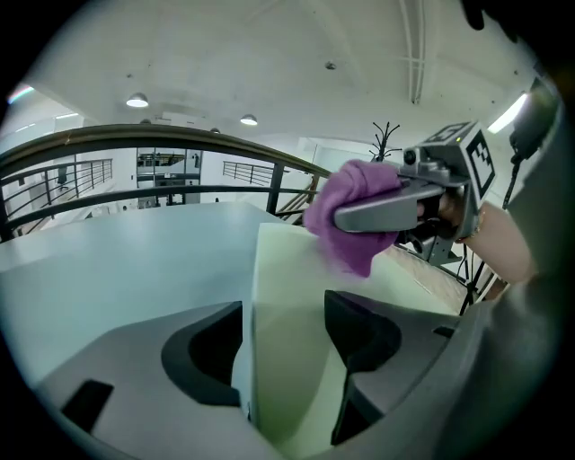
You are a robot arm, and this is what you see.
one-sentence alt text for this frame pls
Wrist view over a pale surface beside a railing, with a second gripper at right holding something soft and purple.
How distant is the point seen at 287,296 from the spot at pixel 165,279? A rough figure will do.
18 cm.
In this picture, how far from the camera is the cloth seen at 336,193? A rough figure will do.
12 cm.
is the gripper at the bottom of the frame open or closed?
Open, jaws apart
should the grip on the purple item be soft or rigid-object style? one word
Soft
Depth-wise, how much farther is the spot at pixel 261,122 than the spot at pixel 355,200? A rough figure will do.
371 cm.
